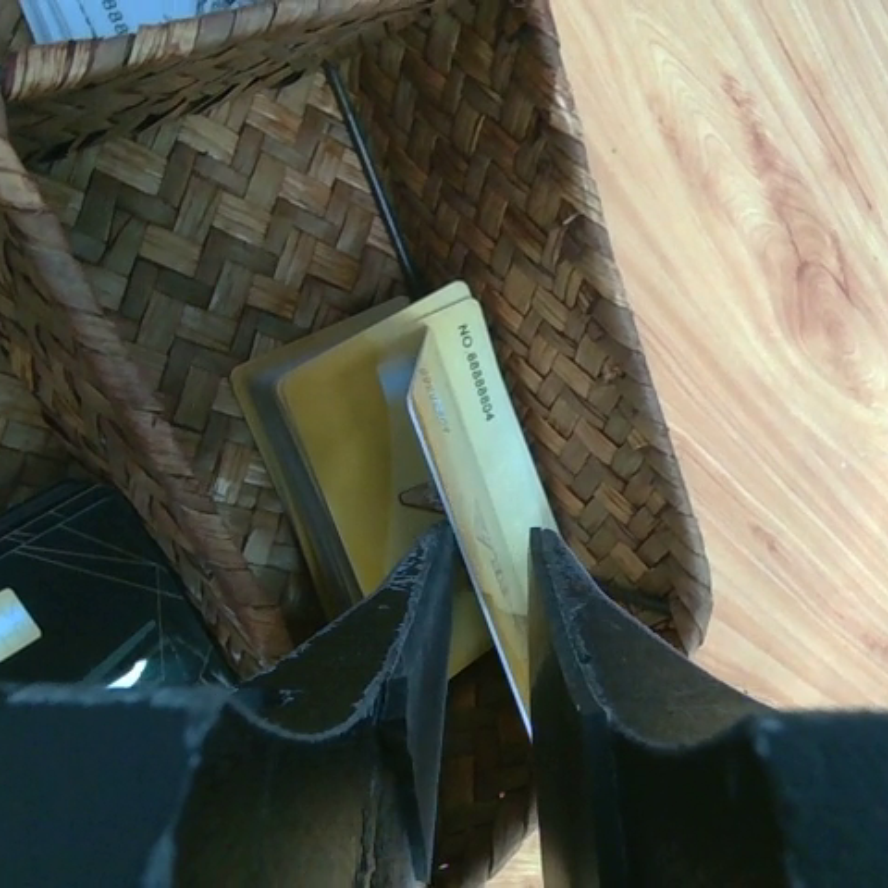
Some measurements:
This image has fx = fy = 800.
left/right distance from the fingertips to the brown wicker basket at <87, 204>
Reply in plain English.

Close to 3 inches left.

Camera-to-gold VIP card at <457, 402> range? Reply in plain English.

It's 8 inches away.

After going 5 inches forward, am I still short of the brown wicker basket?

no

